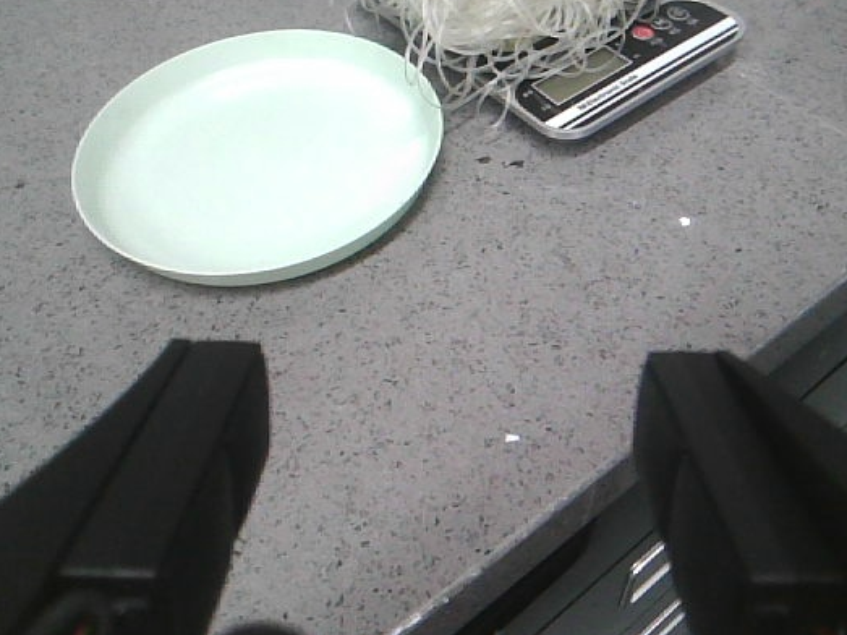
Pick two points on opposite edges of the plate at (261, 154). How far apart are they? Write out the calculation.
True size ≈ 18.0 cm
Edge pixels: (73, 195), (441, 121)
Apparent size = √((441 - 73)² + (195 - 121)²) = 375 px
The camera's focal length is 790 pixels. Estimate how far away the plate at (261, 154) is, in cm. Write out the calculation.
Depth = focal length × true size / apparent size = 790 × 18.0 / 375 = 37.9 cm
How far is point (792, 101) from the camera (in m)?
0.430
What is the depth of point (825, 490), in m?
0.078
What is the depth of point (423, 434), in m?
0.306
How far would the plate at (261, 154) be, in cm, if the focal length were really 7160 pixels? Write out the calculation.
Depth = focal length × true size / apparent size = 7160 × 18.0 / 375 = 343.7 cm
